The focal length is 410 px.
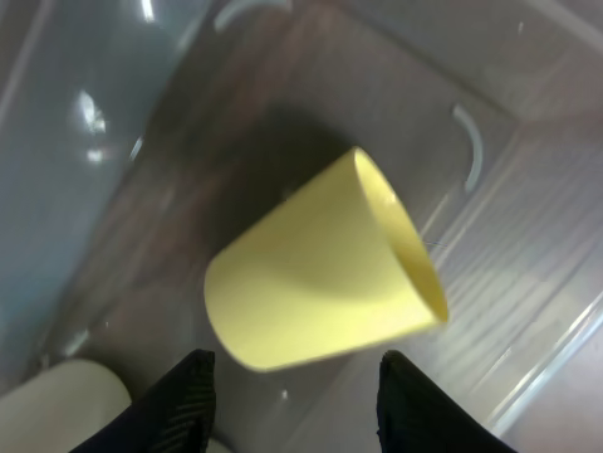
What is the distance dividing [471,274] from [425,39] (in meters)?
0.115

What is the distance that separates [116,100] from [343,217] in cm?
14.7

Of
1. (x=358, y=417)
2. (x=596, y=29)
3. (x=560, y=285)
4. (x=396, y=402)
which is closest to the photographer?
(x=396, y=402)

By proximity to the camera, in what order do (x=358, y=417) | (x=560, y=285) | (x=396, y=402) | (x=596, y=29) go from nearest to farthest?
(x=396, y=402) → (x=596, y=29) → (x=560, y=285) → (x=358, y=417)

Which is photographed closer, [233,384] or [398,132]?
[398,132]

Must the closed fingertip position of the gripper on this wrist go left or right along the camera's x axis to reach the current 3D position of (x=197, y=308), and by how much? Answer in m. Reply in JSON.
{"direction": "left", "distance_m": 0.054}

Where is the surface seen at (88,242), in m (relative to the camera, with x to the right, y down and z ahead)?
(-0.121, 0.009, 0.226)

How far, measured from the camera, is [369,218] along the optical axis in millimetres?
131

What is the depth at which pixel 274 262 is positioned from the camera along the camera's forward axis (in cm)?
14.9

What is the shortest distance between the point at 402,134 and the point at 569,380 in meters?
0.154

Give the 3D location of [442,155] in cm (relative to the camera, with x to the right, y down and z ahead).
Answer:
(6.7, -3.4, 19.7)

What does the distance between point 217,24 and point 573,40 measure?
0.163 meters

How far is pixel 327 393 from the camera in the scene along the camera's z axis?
228 mm

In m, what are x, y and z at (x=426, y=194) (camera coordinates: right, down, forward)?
(0.061, -0.016, 0.201)

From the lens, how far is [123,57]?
0.204 metres

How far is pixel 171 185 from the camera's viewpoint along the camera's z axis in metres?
0.215

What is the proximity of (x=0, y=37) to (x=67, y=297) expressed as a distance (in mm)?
146

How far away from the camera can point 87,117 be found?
213 mm

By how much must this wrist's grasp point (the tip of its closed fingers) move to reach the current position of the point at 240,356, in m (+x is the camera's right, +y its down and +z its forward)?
(-0.021, 0.018, 0.067)

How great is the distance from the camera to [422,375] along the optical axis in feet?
0.262

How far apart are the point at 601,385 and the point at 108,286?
26.9 cm

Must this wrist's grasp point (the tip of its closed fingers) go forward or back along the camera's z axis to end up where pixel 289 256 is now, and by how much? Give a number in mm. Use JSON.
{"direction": "forward", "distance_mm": 50}

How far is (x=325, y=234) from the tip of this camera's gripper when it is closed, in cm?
5.5

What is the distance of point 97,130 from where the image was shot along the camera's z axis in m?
0.213

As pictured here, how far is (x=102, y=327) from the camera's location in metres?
0.236

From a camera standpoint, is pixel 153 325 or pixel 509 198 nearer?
pixel 509 198
